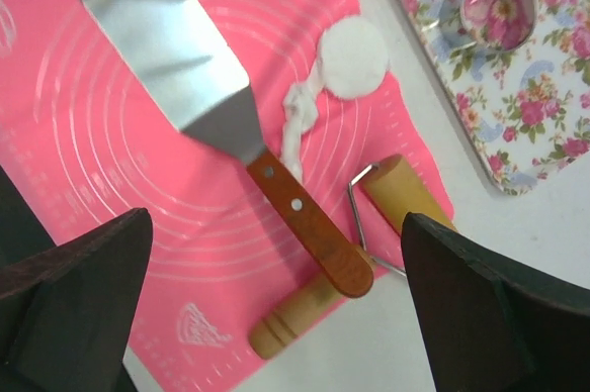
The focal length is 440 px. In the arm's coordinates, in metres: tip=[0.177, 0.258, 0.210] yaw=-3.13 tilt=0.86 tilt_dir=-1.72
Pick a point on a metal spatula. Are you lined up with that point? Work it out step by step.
Metal spatula: pixel (157, 26)
Where the gripper would land, going straight down: (231, 182)
Error right in the picture ≈ -0.057 m
Error up in the picture ≈ 0.120 m
Picture right, in the arm's axes = (cos(yaw), sin(yaw)) = (cos(-3.13), sin(-3.13)) = (-1.000, -0.012)
Picture up, in the arm's axes = (-sin(yaw), cos(yaw)) = (0.012, -1.000)
Move = error right × picture right + error up × picture up = -0.057 × (-1.000, -0.012) + 0.120 × (0.012, -1.000) = (0.058, -0.119) m
Target = tip + move = (0.177, 0.258) + (0.058, -0.119) = (0.235, 0.139) m
Length of the move = √(0.058² + (-0.119)²) = 0.132 m
Lined up (within 0.02 m)? 0.132 ≥ 0.02, so no
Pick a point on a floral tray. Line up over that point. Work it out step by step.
Floral tray: pixel (544, 97)
Where the gripper would land, going straight down: (231, 182)
Error right in the picture ≈ 0.286 m
Error up in the picture ≈ 0.075 m
Picture right, in the arm's axes = (cos(yaw), sin(yaw)) = (cos(-3.13), sin(-3.13)) = (-1.000, -0.012)
Picture up, in the arm's axes = (-sin(yaw), cos(yaw)) = (0.012, -1.000)
Move = error right × picture right + error up × picture up = 0.286 × (-1.000, -0.012) + 0.075 × (0.012, -1.000) = (-0.285, -0.078) m
Target = tip + move = (0.177, 0.258) + (-0.285, -0.078) = (-0.108, 0.180) m
Length of the move = √((-0.285)² + (-0.078)²) = 0.295 m
Lined up before moving (within 0.02 m)? 0.295 ≥ 0.02, so no
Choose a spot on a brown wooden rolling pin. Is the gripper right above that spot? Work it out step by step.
Brown wooden rolling pin: pixel (393, 185)
Where the gripper would land, going straight down: (231, 182)
Error right in the picture ≈ 0.121 m
Error up in the picture ≈ -0.001 m
Picture right, in the arm's axes = (cos(yaw), sin(yaw)) = (cos(-3.13), sin(-3.13)) = (-1.000, -0.012)
Picture up, in the arm's axes = (-sin(yaw), cos(yaw)) = (0.012, -1.000)
Move = error right × picture right + error up × picture up = 0.121 × (-1.000, -0.012) + (-0.001) × (0.012, -1.000) = (-0.121, 0.000) m
Target = tip + move = (0.177, 0.258) + (-0.121, 0.000) = (0.056, 0.258) m
Length of the move = √((-0.121)² + 0.000²) = 0.121 m
Lined up (within 0.02 m)? 0.121 ≥ 0.02, so no
